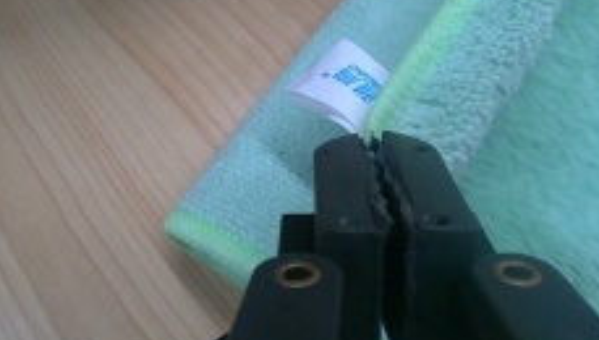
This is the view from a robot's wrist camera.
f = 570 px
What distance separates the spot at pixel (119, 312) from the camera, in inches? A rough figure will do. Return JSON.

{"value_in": 6}

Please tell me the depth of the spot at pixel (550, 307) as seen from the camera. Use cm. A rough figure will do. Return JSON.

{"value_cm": 6}

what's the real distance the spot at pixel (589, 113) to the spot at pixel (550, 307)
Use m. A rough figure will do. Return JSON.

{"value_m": 0.13}

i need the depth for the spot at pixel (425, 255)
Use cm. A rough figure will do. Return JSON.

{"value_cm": 7}

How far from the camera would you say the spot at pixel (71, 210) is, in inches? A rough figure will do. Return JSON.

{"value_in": 7}

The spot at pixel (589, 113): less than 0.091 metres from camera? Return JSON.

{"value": false}

